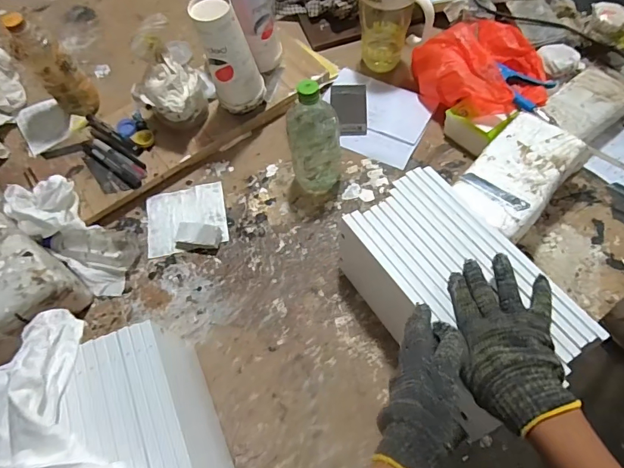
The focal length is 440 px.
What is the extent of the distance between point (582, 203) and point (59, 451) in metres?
0.764

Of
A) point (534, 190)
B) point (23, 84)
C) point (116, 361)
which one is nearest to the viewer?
point (116, 361)

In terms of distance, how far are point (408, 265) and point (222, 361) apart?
0.291 meters

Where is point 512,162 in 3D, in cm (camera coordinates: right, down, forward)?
(29.7, -10.5, 62.7)

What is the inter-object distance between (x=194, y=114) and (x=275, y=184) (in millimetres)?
185

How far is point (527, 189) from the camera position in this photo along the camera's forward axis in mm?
600

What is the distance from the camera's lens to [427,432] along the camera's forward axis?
370 mm

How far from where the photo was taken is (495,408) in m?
0.400

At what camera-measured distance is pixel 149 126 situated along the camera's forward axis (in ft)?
2.642

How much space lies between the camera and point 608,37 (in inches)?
32.33

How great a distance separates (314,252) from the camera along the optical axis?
0.708 metres

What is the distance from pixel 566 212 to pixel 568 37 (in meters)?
0.406

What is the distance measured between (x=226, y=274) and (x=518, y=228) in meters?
0.432

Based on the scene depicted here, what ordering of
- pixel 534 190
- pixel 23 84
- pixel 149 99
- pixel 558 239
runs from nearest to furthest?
pixel 534 190 < pixel 558 239 < pixel 149 99 < pixel 23 84

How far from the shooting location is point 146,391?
49.6 centimetres

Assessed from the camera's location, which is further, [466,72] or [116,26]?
[116,26]

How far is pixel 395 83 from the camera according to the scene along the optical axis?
901 millimetres

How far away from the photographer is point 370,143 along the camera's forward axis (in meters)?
0.793

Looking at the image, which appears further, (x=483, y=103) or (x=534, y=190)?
(x=483, y=103)

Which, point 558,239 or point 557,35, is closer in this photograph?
point 558,239

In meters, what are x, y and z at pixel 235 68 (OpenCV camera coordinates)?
(-0.120, -0.262, 0.701)

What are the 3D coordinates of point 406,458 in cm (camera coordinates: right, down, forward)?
(7.8, 18.5, 36.6)

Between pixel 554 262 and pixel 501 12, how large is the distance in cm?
53.5
